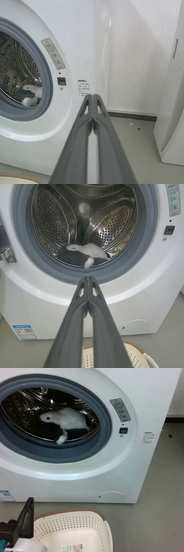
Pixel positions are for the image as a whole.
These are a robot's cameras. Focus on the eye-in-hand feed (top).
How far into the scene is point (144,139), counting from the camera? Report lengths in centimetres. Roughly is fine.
77 centimetres.

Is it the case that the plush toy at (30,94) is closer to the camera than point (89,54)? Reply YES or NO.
NO.

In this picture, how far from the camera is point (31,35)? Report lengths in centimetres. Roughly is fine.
31 centimetres.

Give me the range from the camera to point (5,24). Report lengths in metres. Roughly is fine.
0.31 metres.

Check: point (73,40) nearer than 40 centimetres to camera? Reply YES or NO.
YES.

